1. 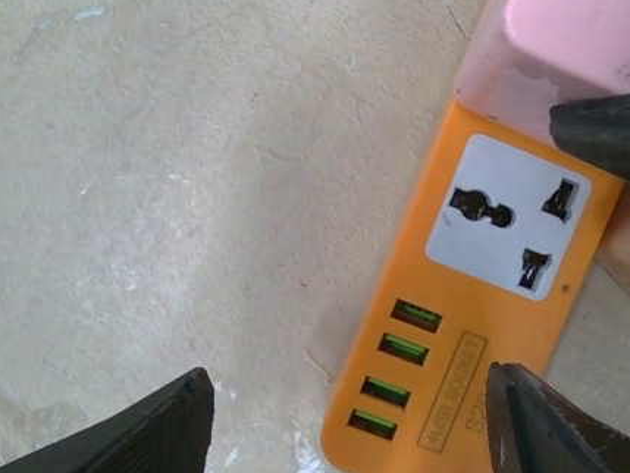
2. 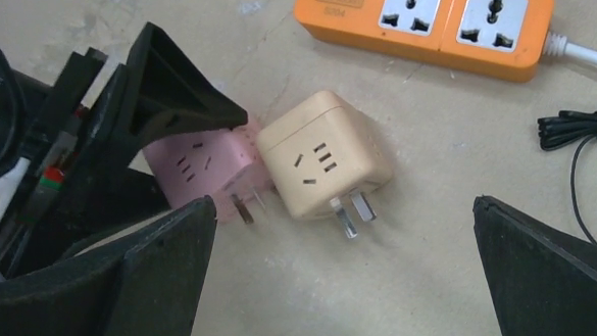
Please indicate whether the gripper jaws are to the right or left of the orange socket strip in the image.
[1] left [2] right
1
